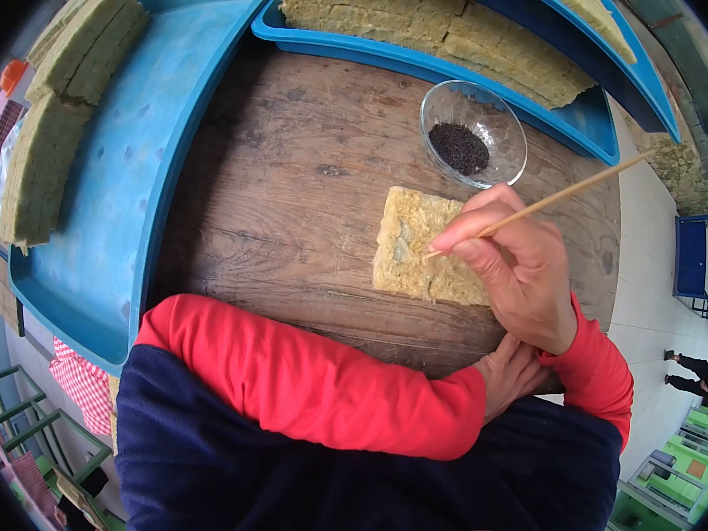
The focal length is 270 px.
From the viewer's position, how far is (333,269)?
0.200 m

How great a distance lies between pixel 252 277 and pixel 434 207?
143 millimetres

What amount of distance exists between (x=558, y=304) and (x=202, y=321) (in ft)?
0.678

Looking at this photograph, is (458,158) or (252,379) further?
(458,158)

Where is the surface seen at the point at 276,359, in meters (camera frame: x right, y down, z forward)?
(-0.043, 0.052, 0.139)

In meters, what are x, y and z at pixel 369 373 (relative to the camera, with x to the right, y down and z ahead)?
(0.009, 0.067, 0.159)

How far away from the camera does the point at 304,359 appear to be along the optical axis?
0.145 metres

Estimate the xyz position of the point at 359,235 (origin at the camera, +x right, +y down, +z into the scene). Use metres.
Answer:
(0.004, -0.022, 0.202)

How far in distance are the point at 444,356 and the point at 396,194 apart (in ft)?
0.446

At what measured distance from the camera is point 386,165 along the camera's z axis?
0.206 m

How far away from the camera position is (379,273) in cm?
18.4

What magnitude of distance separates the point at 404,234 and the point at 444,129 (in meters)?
0.104

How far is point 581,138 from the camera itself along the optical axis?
0.572 ft

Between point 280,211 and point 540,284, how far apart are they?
0.181 meters

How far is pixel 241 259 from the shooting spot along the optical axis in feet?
0.633

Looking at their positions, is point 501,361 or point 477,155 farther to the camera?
point 477,155

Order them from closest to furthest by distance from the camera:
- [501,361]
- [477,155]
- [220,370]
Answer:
1. [220,370]
2. [501,361]
3. [477,155]

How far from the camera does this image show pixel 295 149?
0.198 meters

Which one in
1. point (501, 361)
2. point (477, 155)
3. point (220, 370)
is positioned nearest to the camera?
point (220, 370)

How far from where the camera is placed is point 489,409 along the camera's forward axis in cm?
16.8

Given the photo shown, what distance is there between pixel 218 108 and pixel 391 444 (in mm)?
293

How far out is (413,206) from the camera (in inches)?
7.30

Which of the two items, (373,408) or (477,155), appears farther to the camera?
(477,155)
